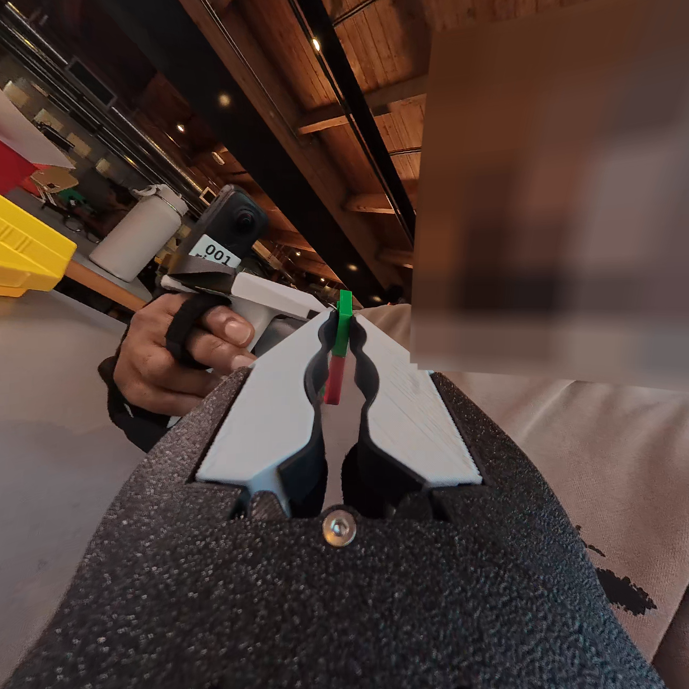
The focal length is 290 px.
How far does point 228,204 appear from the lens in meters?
0.237

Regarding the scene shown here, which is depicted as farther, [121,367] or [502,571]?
[121,367]

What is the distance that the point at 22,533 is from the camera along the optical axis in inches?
5.93

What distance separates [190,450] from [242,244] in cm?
23.0

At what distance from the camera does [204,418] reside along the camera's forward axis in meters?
0.078

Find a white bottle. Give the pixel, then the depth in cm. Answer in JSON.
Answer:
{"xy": [141, 238], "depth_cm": 67.1}

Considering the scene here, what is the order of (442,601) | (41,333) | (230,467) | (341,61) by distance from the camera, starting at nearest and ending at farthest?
1. (442,601)
2. (230,467)
3. (41,333)
4. (341,61)

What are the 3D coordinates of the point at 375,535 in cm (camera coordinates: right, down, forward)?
(0.5, 3.4, 5.1)

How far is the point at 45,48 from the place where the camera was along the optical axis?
165.26 inches

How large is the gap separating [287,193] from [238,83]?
125.0 cm

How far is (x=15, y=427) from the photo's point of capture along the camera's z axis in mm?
207

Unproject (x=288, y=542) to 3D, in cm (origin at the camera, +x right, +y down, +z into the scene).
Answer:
(-1.0, 3.4, 5.0)

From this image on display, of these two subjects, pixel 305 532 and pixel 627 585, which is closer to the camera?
pixel 305 532

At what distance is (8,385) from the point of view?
24.0 centimetres

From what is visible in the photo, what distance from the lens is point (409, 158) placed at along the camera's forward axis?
3.417 metres

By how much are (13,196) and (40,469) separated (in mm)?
1085

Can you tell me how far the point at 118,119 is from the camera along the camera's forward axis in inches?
196.48

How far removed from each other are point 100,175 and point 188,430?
6.821 m
